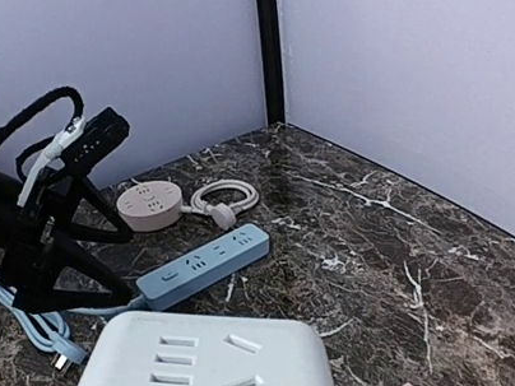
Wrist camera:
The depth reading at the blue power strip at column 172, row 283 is 50.0 cm.
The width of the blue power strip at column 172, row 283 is 4.8 cm.
